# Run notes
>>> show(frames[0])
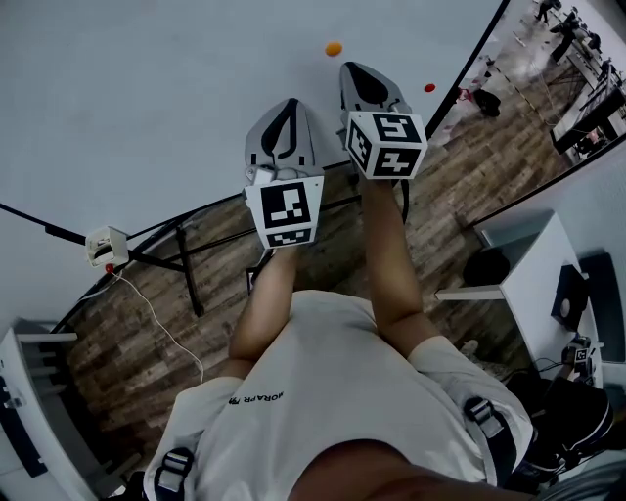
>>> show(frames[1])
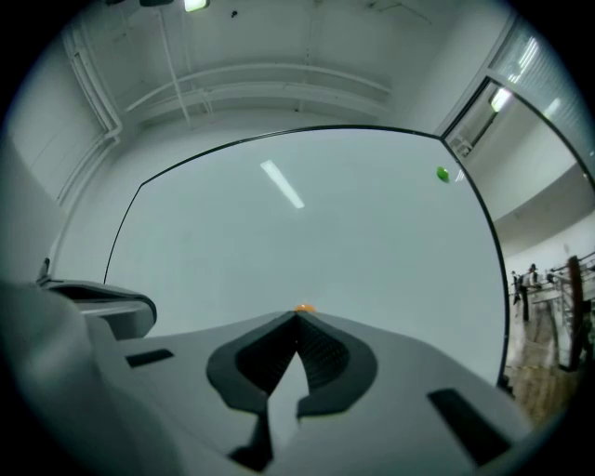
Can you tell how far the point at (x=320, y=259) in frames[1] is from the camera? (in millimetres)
179 mm.
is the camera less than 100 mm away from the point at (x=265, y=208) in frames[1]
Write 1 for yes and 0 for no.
0
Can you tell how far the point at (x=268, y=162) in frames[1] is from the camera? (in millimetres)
270 mm.
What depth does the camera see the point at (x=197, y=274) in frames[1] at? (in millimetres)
201 mm.
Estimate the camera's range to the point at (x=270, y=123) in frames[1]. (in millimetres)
1352 mm.
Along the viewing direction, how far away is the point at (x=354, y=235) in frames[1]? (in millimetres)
183 mm.
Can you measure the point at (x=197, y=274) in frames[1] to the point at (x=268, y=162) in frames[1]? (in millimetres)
254 mm.
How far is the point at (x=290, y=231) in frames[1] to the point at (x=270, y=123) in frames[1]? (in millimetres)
1789 mm.
